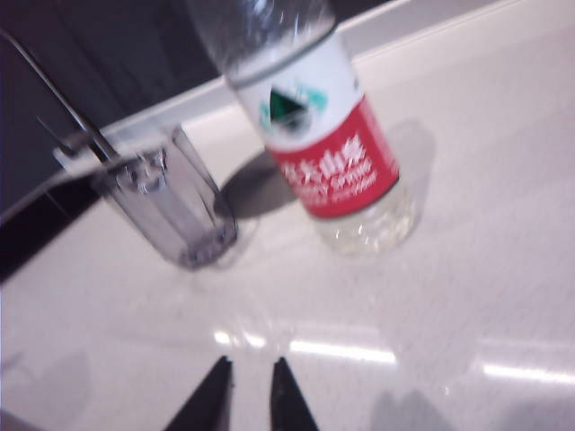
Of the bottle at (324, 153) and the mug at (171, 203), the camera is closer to the bottle.
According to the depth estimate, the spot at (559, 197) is 22.5 centimetres from the camera.
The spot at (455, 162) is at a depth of 30.0 centimetres.
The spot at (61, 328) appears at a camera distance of 41.6 centimetres.
